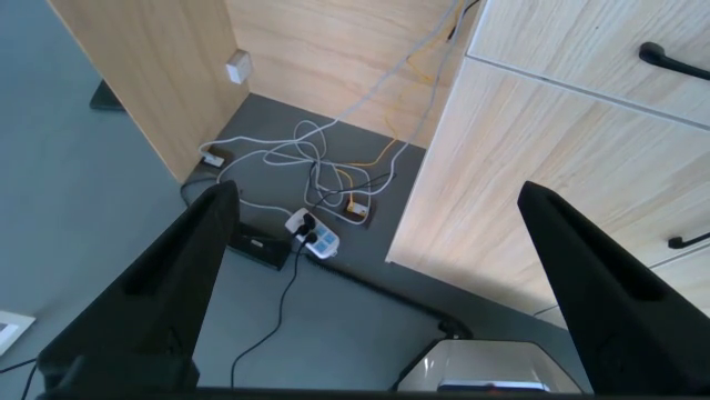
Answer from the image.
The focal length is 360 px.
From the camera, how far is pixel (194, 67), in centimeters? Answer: 101.4 cm
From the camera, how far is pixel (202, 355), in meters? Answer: 0.932 m
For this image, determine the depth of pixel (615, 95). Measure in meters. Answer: 0.420 m
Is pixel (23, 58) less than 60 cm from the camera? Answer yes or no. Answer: no
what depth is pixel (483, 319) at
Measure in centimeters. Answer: 100.6 cm
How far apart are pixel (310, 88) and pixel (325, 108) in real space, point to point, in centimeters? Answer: 8.5 cm
